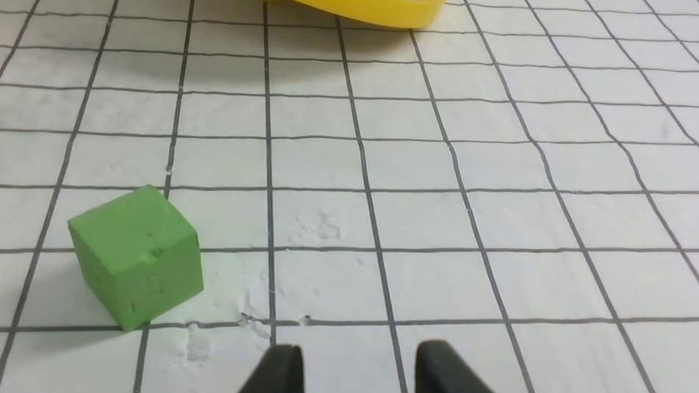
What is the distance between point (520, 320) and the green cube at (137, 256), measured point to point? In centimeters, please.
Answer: That's roughly 15.3 cm.
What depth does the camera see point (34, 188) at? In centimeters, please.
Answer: That's 30.0 cm.
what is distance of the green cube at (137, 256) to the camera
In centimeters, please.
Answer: It's roughly 23.0 cm from the lens.
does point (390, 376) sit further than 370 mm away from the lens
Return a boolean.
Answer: False
